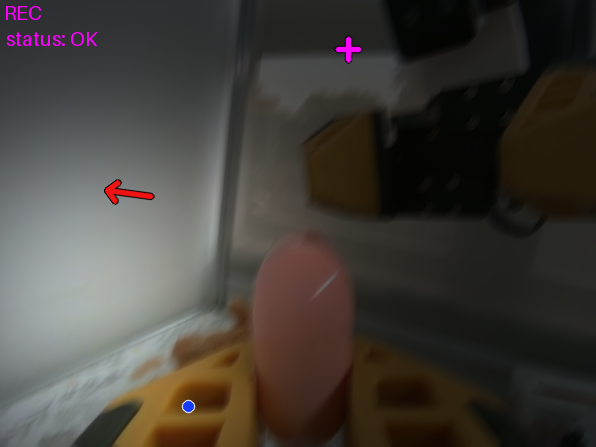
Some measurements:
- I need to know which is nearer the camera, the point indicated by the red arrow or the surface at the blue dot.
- The surface at the blue dot.
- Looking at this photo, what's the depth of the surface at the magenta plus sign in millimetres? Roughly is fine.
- ~842 mm.
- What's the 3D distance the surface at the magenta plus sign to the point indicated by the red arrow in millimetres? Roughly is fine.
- ~607 mm.
